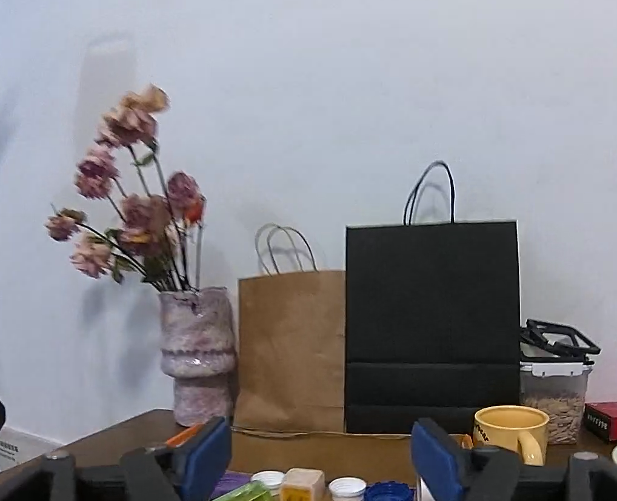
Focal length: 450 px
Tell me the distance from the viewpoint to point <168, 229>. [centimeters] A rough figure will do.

Roughly 75 cm from the viewpoint.

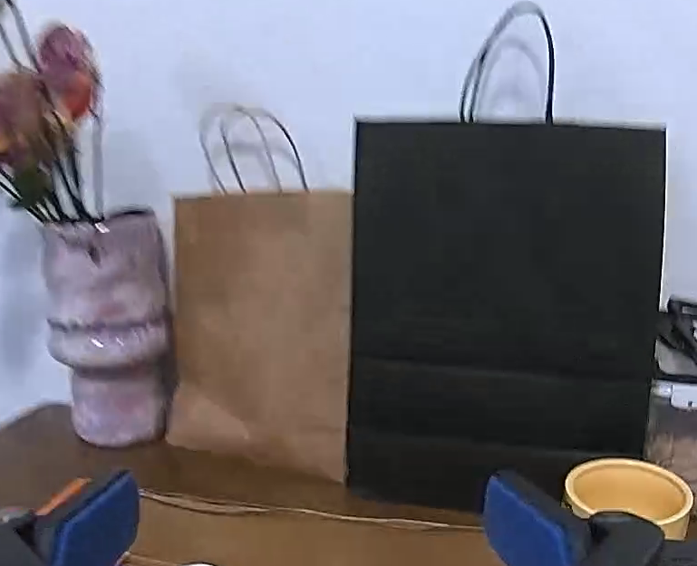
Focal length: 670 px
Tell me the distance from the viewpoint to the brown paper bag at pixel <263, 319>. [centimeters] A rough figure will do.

Roughly 64 cm from the viewpoint.

